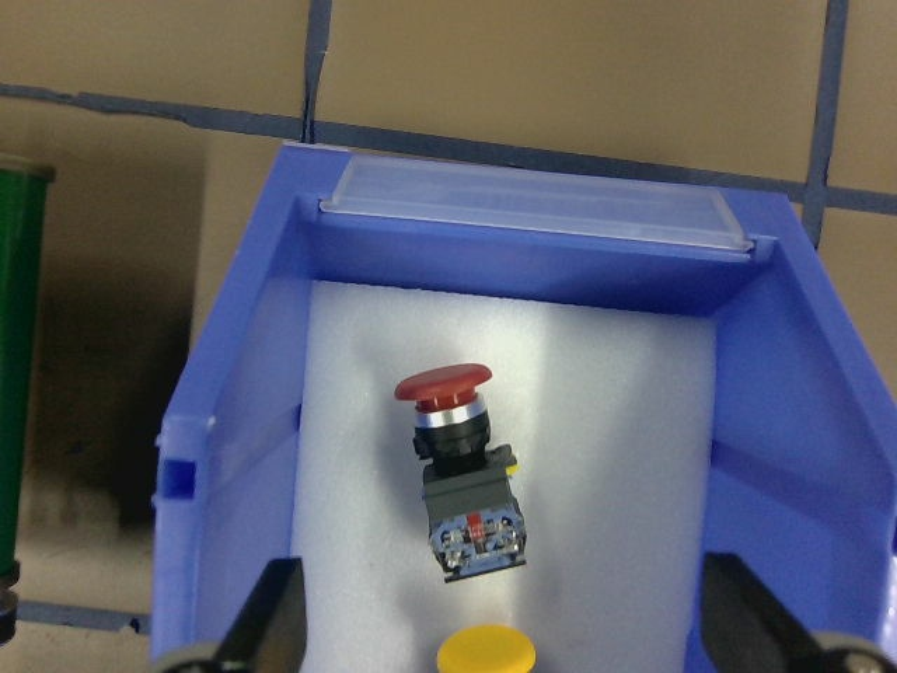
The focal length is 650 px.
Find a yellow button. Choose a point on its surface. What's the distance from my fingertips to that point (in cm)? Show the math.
Where the fingertips would meet: at (499, 571), depth ≈ 16.0 cm
Yellow button: at (491, 648), depth ≈ 25.8 cm
Forward = object depth - fingertip depth = 25.8 - 16.0 = 9.8 cm
Right of the fingertips ≈ 0.4 cm
Down from the fingertips ≈ 6.6 cm
Straight-line distance = sqrt(forward^2 + right^2 + down^2) = sqrt(9.8^2 + 0.4^2 + 6.6^2) = 11.8 cm
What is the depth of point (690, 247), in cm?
23.9
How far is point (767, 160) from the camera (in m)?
0.31
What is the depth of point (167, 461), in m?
0.17
